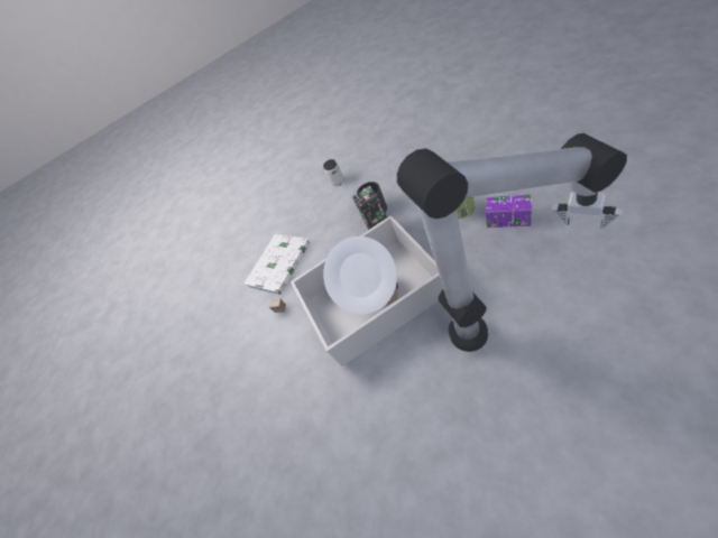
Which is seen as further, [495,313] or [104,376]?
[104,376]

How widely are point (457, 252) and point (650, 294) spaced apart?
24.35 inches

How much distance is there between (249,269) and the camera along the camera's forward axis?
1.49 meters

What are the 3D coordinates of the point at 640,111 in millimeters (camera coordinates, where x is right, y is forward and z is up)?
(988, 1292, 554)

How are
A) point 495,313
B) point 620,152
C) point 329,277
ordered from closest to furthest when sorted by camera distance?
point 620,152
point 495,313
point 329,277

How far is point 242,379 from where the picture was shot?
3.936ft

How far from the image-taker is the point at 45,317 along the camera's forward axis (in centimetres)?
177.0

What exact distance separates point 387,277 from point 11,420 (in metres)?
1.60

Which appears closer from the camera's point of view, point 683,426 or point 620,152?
point 620,152

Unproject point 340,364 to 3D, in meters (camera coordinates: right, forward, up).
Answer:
(-0.055, 1.099, -0.287)

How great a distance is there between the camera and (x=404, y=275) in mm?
1221

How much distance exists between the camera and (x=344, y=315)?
1.21 metres

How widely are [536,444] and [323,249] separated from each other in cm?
92.5

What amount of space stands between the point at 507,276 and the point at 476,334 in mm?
234

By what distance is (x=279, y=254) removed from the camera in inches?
56.89

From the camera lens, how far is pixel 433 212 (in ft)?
1.88

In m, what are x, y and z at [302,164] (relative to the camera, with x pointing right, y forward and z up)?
(-0.277, 1.797, 0.513)

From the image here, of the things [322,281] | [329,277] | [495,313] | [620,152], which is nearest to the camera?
[620,152]

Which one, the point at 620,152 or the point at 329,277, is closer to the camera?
the point at 620,152

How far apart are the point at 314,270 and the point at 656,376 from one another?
3.083 feet

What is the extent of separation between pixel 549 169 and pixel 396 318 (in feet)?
1.94

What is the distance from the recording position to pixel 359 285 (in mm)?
1105

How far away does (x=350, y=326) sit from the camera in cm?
117.6
